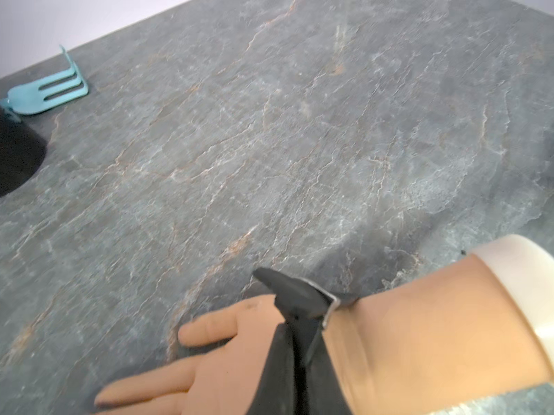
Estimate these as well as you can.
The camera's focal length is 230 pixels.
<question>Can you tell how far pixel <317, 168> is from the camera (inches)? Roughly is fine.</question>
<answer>9 inches.</answer>
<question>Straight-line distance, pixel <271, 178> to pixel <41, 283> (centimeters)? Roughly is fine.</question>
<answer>Roughly 21 centimeters.</answer>
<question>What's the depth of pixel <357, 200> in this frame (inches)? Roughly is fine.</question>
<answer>It's roughly 8 inches from the lens.</answer>
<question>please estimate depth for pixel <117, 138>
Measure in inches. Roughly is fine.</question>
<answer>11 inches.</answer>
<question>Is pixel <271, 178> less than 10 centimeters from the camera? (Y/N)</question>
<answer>N.</answer>
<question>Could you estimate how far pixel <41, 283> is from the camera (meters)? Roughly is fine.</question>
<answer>0.21 meters, roughly.</answer>
